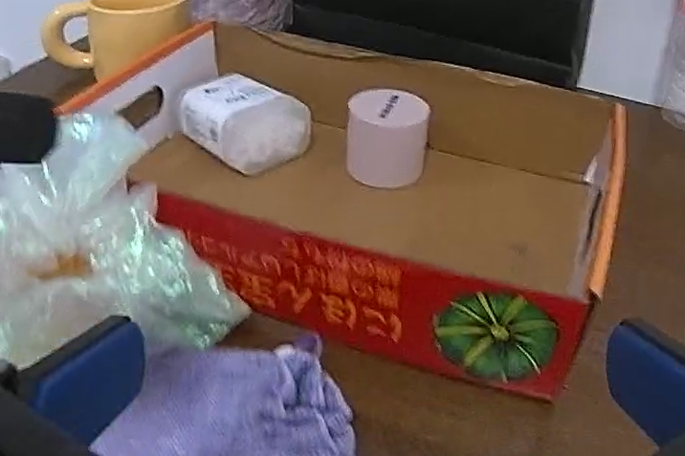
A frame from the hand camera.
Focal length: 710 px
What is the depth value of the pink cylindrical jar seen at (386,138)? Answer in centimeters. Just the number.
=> 46.9
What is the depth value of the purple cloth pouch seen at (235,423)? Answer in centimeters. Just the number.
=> 28.8
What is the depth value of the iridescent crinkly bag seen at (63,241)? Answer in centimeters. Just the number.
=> 29.3
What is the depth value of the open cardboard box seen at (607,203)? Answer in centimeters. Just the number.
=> 37.2
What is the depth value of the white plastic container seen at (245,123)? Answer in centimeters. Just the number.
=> 48.0
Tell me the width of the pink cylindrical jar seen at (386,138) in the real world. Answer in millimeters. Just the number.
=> 54
